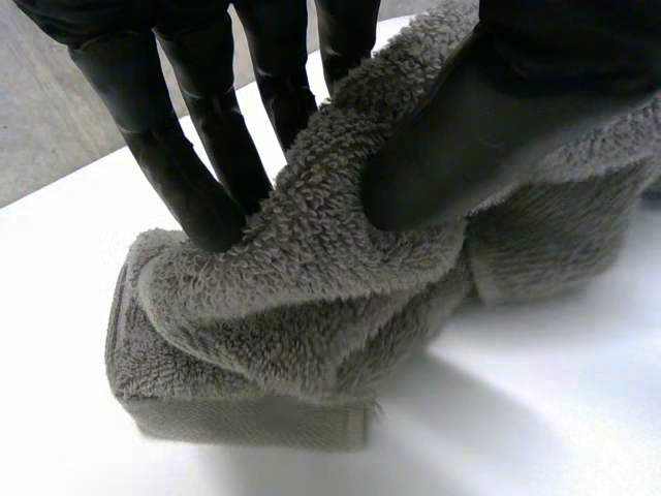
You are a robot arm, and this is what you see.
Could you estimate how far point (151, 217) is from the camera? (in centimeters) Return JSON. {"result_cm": 45.8}
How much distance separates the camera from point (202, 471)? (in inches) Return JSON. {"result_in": 9.6}
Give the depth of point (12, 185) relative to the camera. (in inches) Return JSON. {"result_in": 21.9}
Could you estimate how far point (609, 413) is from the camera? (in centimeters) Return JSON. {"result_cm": 25.7}
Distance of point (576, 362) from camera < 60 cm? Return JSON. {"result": true}
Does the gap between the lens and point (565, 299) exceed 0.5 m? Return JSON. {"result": false}
